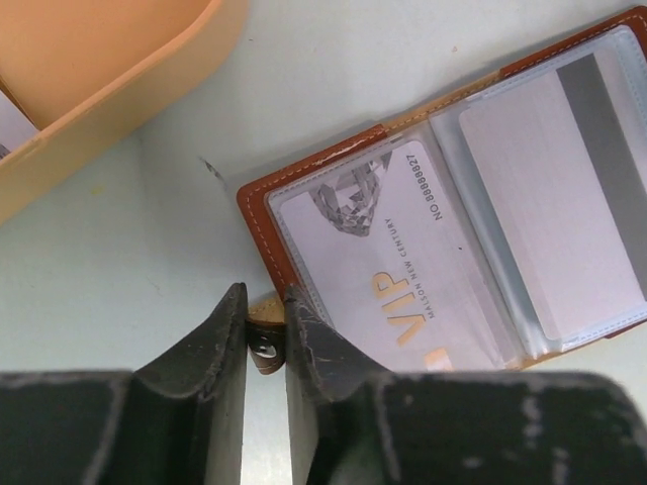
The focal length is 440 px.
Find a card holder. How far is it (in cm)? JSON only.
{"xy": [556, 149], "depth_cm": 14.5}
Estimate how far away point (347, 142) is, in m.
0.155
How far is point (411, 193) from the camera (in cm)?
15.6
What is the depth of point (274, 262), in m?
0.154
